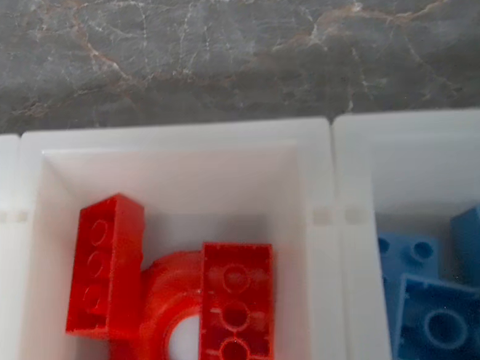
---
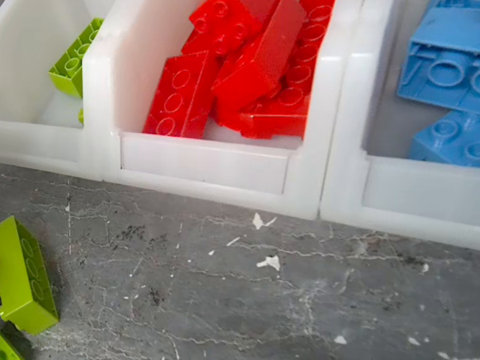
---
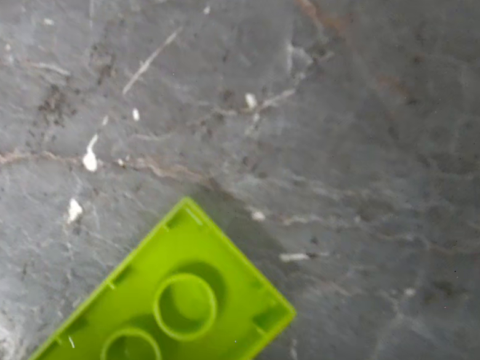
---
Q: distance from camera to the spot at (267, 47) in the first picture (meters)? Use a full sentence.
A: The estimated depth of the spot at (267, 47) in the first picture from the camera is 0.275 m.
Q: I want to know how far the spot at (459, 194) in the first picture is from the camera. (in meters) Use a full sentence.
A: By my estimate, the spot at (459, 194) in the first picture is 0.202 m from the camera.
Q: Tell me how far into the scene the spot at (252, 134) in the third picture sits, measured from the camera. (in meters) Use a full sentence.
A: The spot at (252, 134) in the third picture lies at roughly 0.106 m from the camera.
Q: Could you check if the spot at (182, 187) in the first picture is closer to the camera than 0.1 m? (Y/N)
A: N
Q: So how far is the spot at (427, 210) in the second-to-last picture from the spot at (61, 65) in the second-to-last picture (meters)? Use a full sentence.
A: The spot at (61, 65) in the second-to-last picture lies at a distance from the spot at (427, 210) in the second-to-last picture of about 0.273 m.
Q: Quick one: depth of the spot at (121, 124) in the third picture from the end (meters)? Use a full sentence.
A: From the lens, the spot at (121, 124) in the third picture from the end is about 0.252 m away.
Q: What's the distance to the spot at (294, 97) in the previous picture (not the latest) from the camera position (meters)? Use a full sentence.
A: The depth at the spot at (294, 97) in the previous picture (not the latest) is 0.257 m.
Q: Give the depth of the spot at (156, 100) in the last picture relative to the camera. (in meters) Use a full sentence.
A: From the lens, the spot at (156, 100) in the last picture is about 0.101 m away.
